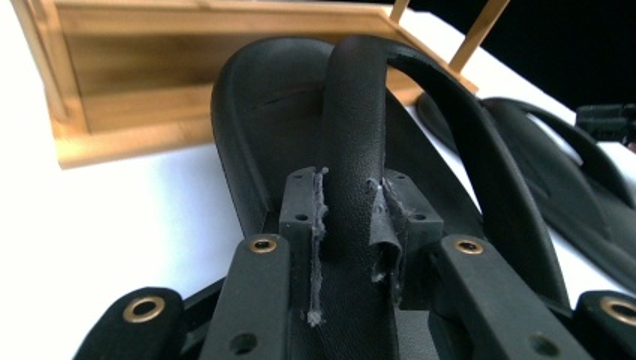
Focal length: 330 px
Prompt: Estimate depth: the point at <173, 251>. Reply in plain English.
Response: That's 19.3 centimetres.

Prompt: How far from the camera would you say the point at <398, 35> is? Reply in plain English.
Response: Estimated at 49.9 centimetres.

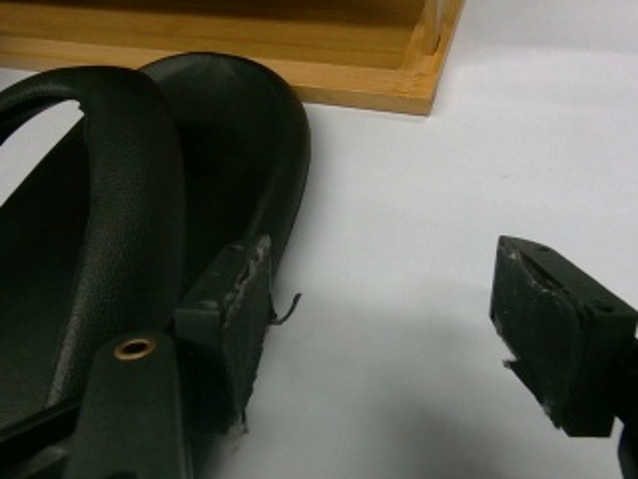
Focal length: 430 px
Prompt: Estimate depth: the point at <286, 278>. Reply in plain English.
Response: That's 15.8 centimetres.

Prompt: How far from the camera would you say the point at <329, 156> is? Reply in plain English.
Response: Estimated at 19.1 centimetres.

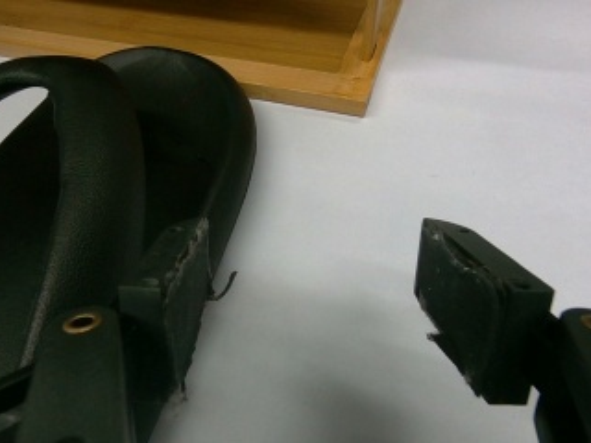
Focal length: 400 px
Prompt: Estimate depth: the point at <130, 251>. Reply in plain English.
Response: That's 10.7 centimetres.

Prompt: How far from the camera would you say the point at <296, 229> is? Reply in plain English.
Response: Estimated at 16.4 centimetres.

